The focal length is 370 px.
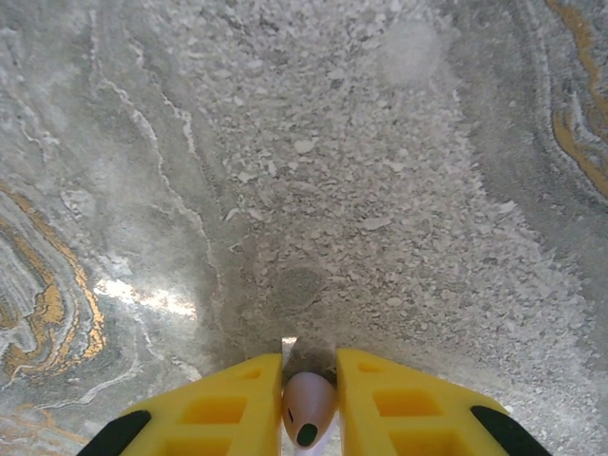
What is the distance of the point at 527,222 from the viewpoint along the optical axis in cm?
8.3

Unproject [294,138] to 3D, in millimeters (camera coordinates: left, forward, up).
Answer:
(2, 75, 18)

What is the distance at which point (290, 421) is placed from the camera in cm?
8.5

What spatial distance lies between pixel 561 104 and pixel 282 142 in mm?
58

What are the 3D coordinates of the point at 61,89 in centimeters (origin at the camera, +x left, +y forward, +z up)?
(4.7, 7.0, 2.7)

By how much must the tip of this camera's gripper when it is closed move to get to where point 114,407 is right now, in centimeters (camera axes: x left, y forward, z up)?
(5.0, 0.2, -1.1)

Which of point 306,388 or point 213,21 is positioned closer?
point 213,21

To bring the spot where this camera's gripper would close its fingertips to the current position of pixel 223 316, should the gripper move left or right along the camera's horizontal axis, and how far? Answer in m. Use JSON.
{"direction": "left", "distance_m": 0.020}

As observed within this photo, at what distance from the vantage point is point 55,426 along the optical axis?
0.315ft

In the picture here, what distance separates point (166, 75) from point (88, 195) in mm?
30

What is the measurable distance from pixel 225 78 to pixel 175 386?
7.5 centimetres

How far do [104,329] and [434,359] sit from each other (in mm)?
82

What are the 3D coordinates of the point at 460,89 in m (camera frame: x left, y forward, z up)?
(-0.031, 0.074, 0.028)

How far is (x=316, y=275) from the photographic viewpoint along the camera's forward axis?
3.37 inches

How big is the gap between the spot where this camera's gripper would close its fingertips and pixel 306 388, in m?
0.006

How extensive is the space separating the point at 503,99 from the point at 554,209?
2.8 cm

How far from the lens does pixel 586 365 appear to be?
97mm

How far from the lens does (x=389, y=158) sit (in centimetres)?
7.8

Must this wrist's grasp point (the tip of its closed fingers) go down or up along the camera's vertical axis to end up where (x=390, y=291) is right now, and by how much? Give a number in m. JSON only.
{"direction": "up", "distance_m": 0.021}

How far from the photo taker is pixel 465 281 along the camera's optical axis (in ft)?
0.287

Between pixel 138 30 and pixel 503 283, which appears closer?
pixel 138 30

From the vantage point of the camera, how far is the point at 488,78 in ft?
0.240

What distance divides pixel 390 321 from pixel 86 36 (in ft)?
0.286

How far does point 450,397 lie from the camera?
66 millimetres
